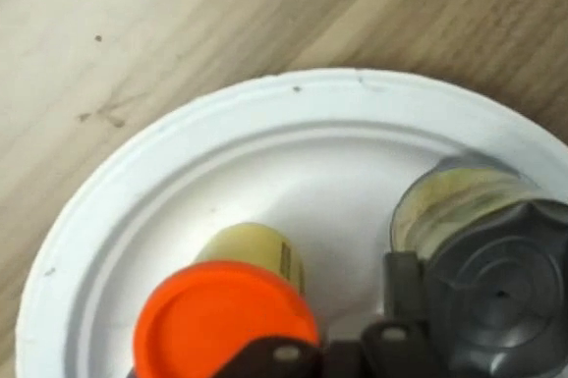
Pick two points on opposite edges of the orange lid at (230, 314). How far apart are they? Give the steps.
Real size ≈ 4.8 cm
Opposite edges: (135, 360), (291, 286)
Size in the image = √((291 - 135)² + (360 - 286)²) = 173 px
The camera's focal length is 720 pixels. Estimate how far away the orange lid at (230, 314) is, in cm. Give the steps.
Distance = focal length × real size / size in the image = 720 × 4.8 / 173 = 20.0 cm
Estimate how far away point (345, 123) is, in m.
0.22
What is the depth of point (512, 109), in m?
0.23
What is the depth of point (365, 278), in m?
0.25
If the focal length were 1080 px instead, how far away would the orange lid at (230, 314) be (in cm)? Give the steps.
Distance = focal length × real size / size in the image = 1080 × 4.8 / 173 = 30.0 cm
